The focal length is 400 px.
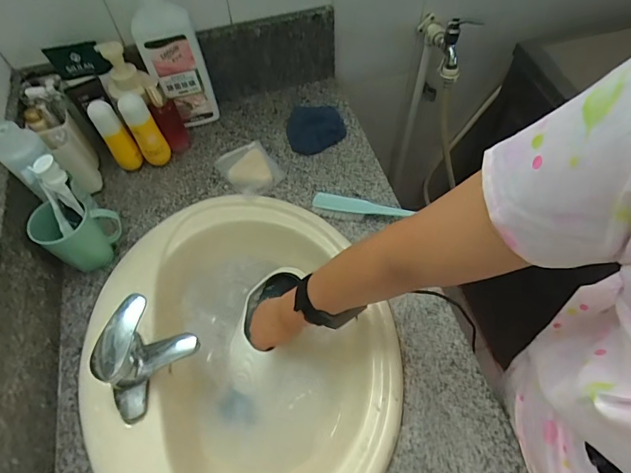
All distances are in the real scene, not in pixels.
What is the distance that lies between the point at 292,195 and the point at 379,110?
51.5cm

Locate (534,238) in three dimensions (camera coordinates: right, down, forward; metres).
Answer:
(0.141, 0.002, 0.257)

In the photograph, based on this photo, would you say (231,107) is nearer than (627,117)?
No

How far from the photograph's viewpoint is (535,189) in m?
0.241

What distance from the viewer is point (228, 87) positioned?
0.817 meters

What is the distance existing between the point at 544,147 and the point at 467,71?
0.845 m

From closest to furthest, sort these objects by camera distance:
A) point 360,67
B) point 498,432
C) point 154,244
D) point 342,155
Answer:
point 498,432, point 154,244, point 342,155, point 360,67

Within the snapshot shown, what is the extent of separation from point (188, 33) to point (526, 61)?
70.3cm

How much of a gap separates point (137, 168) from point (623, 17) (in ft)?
4.074

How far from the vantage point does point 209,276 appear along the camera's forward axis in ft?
2.266

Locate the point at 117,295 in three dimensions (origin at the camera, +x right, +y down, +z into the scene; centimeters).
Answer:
(-31.8, 9.5, 64.2)

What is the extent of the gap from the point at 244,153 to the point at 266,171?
0.053m

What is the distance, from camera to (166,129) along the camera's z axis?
73.9cm

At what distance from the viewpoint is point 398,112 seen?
1.102 meters

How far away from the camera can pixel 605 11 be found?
1.016 metres

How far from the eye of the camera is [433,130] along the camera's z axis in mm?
1137

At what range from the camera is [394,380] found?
553 millimetres

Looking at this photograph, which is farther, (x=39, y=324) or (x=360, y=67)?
(x=360, y=67)

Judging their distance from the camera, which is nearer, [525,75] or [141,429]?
[141,429]

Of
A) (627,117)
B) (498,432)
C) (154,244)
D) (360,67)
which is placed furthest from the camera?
(360,67)

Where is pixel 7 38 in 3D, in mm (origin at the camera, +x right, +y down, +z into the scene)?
(-511, -328, 664)

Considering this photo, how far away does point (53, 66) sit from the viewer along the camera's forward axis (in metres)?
0.675

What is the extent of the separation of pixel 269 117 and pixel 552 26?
2.535ft
